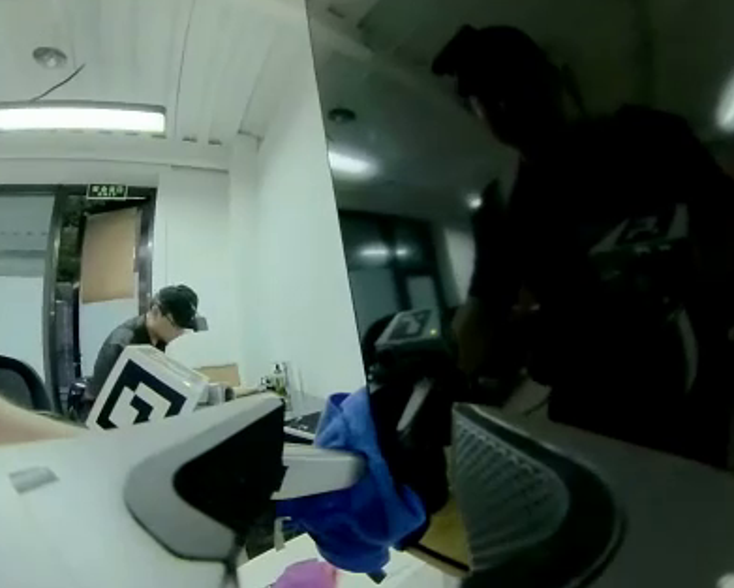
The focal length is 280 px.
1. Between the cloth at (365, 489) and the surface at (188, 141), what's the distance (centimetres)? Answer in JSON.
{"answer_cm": 283.8}
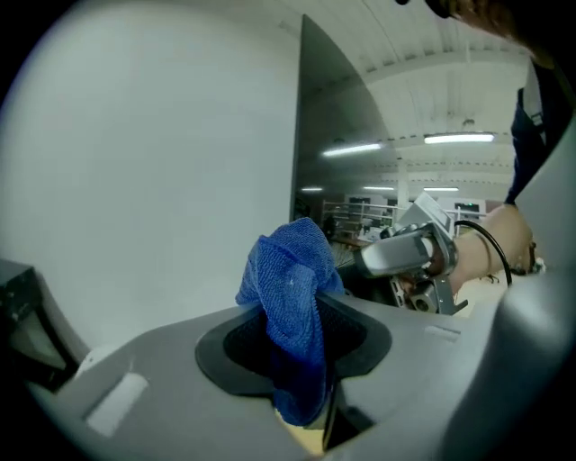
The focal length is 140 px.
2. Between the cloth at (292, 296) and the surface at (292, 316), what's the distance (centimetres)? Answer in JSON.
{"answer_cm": 1.3}
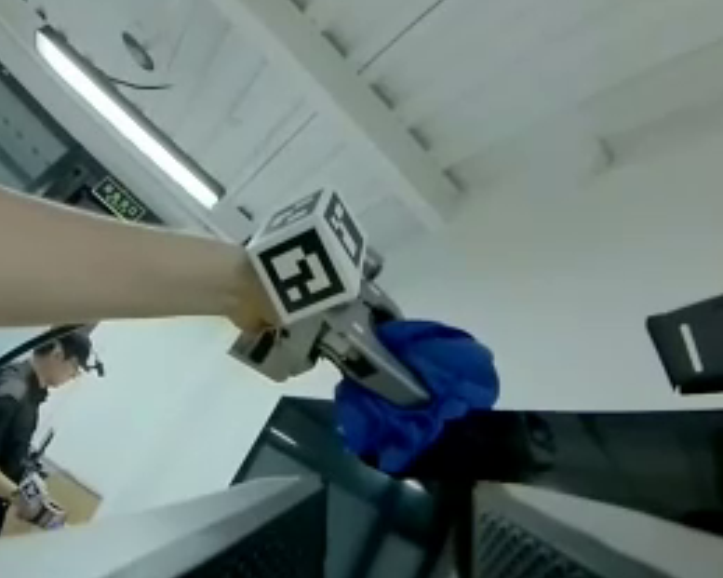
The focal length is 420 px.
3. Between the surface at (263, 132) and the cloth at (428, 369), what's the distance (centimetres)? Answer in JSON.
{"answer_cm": 200.0}
